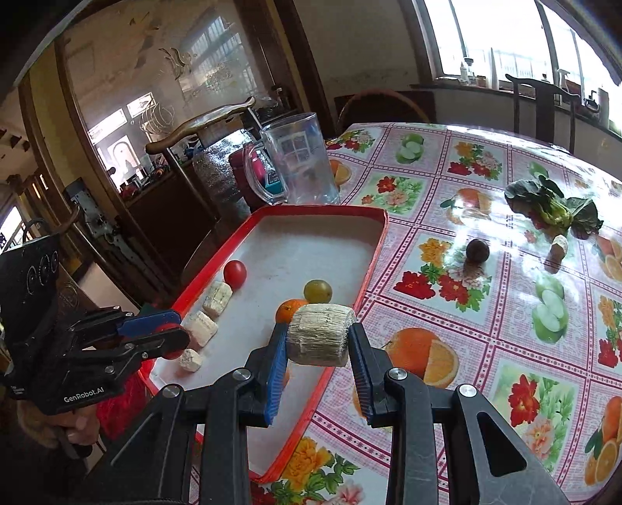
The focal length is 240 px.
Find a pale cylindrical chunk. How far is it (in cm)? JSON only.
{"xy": [316, 340], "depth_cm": 10.5}
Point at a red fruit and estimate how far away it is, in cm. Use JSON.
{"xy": [234, 272], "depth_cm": 27.5}
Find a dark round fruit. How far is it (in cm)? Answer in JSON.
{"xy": [478, 251], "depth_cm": 20.6}
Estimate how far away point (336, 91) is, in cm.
148.1
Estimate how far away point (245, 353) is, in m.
0.22
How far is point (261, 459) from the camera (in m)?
0.14
